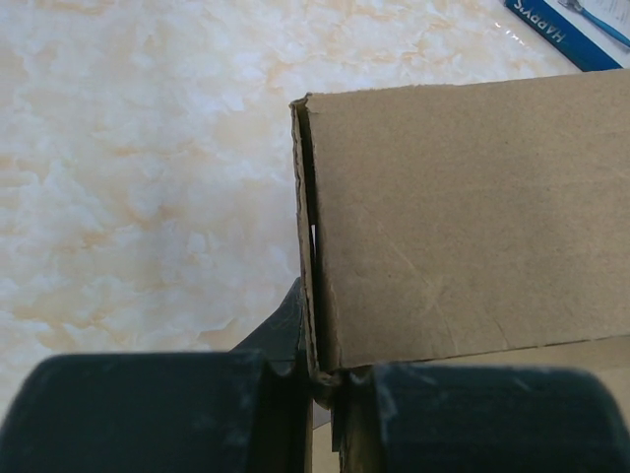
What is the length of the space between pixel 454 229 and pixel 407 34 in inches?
16.34

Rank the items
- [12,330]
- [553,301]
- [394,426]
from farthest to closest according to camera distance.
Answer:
[12,330] → [553,301] → [394,426]

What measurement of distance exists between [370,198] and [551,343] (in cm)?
3.9

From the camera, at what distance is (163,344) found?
0.914 feet

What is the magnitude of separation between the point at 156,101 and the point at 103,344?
19.5 centimetres

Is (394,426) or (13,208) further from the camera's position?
(13,208)

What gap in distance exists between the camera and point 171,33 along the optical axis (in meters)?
0.34

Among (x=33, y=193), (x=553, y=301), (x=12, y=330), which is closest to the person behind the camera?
(x=553, y=301)

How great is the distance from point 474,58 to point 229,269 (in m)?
0.36

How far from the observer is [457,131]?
0.08 m

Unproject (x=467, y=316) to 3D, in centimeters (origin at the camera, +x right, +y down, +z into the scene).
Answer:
(2.4, 1.3, 6.3)

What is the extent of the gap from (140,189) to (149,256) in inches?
2.11

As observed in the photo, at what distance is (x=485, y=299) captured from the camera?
0.211ft

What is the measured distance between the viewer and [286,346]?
0.271ft

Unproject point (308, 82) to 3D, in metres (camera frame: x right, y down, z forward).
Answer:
(-0.011, -0.147, 0.365)

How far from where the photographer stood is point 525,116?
3.26 inches

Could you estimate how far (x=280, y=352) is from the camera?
0.08m

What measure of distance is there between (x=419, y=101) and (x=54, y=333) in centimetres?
28.6

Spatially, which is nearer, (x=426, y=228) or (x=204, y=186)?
(x=426, y=228)

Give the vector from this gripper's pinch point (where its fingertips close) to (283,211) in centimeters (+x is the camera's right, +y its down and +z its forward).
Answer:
(-3.2, -4.1, 17.9)

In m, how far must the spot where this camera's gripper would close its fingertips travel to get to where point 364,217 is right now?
0.08

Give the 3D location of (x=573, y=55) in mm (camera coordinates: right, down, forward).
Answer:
(318, -228, 477)

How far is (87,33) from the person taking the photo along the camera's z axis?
31.3 cm

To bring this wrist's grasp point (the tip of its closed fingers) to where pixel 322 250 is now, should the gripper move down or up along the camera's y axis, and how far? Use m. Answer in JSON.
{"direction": "up", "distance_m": 0.017}

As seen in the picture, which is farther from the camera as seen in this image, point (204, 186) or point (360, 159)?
point (204, 186)

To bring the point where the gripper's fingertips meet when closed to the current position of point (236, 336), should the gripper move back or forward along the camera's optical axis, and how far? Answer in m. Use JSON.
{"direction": "forward", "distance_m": 0.145}

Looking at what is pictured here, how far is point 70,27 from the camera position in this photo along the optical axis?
0.31m
